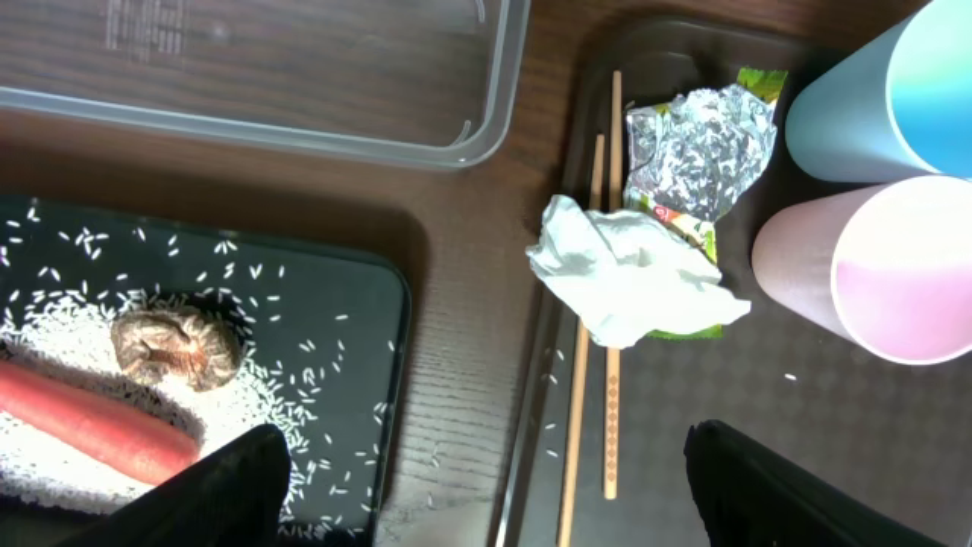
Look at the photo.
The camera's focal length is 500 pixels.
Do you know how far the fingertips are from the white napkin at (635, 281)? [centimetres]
16.9 cm away.
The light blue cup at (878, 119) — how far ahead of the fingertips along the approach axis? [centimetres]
13.4 cm.
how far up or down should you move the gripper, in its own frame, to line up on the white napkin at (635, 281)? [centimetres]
Shift 3.9 cm down.
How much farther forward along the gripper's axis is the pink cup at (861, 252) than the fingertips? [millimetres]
That'd be 149 mm.
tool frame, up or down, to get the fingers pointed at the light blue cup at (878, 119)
Shift up.
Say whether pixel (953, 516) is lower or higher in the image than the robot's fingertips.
In the image, pixel (953, 516) appears lower than the robot's fingertips.
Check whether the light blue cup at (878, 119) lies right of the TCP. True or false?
true
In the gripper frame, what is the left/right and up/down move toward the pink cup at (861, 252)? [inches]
Shift 7.2 in right and 0.9 in down.
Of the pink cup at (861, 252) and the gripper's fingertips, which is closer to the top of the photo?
The pink cup at (861, 252) is nearer the top of the photo than the gripper's fingertips.
